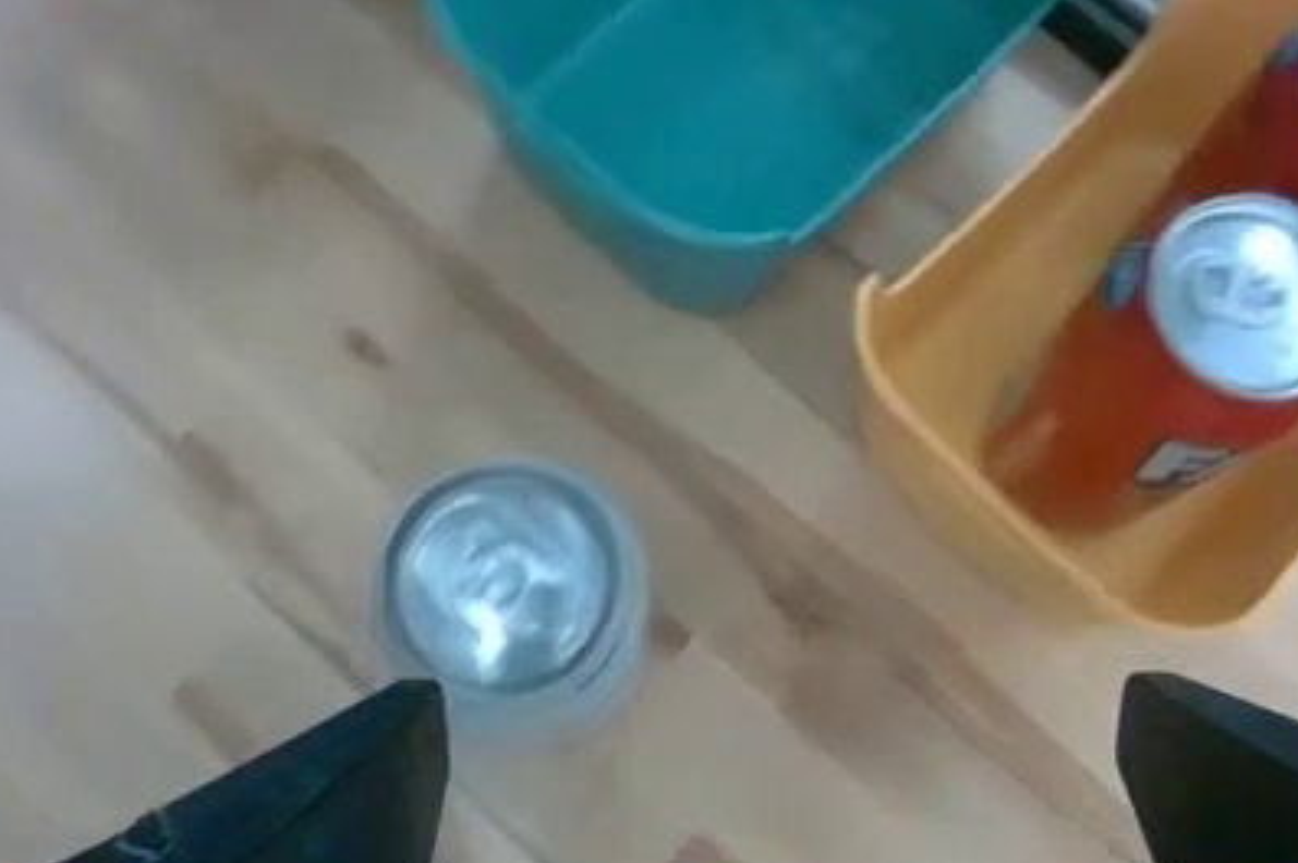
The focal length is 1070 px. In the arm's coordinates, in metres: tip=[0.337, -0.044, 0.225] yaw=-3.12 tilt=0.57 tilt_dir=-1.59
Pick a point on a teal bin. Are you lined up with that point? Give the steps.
Teal bin: pixel (711, 99)
Spot straight below the gripper: (723, 770)
Offset right in the image ≈ -0.005 m
Offset up in the image ≈ 0.247 m
Image right, in the arm's axes = (cos(yaw), sin(yaw)) = (cos(-3.12), sin(-3.12)) = (-1.000, -0.022)
Image up, in the arm's axes = (-sin(yaw), cos(yaw)) = (0.022, -1.000)
Move = offset right × image right + offset up × image up = -0.005 × (-1.000, -0.022) + 0.247 × (0.022, -1.000) = (0.010, -0.247) m
Target = tip + move = (0.337, -0.044) + (0.010, -0.247) = (0.347, -0.291) m
Length of the move = √(0.010² + (-0.247)²) = 0.247 m
Lined up (within 0.02 m)? 0.247 ≥ 0.02, so no
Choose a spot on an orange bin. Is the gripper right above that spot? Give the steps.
Orange bin: pixel (1185, 570)
Spot straight below the gripper: (723, 770)
Offset right in the image ≈ 0.150 m
Offset up in the image ≈ 0.064 m
Image right, in the arm's axes = (cos(yaw), sin(yaw)) = (cos(-3.12), sin(-3.12)) = (-1.000, -0.022)
Image up, in the arm's axes = (-sin(yaw), cos(yaw)) = (0.022, -1.000)
Move = offset right × image right + offset up × image up = 0.150 × (-1.000, -0.022) + 0.064 × (0.022, -1.000) = (-0.149, -0.067) m
Target = tip + move = (0.337, -0.044) + (-0.149, -0.067) = (0.188, -0.111) m
Length of the move = √((-0.149)² + (-0.067)²) = 0.163 m
Lined up (within 0.02 m)? 0.163 ≥ 0.02, so no
